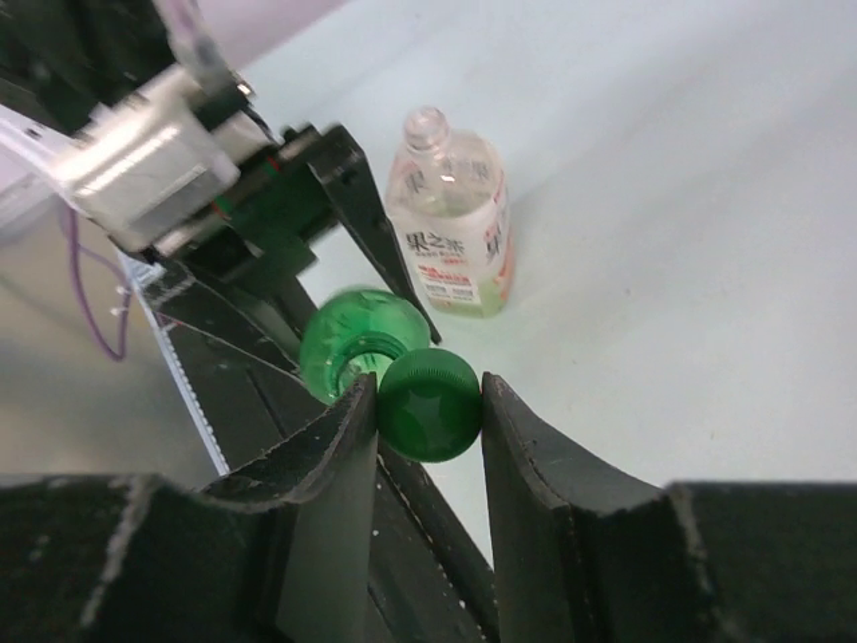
Estimate the camera's range to the green bottle near (364,328). Answer in metres.
Close to 0.209 metres.

Would the green cap near (430,395) make it through a 0.0098 metres-wide passage? (yes/no)
no

Estimate the distance from the camera to the green cap near (430,395). Answer in metres.
I'd say 0.132 metres.

If you measured straight from the green bottle near (364,328) to the green cap near (430,395) with a ruler, what would you get? Answer in metres.
approx 0.083 metres

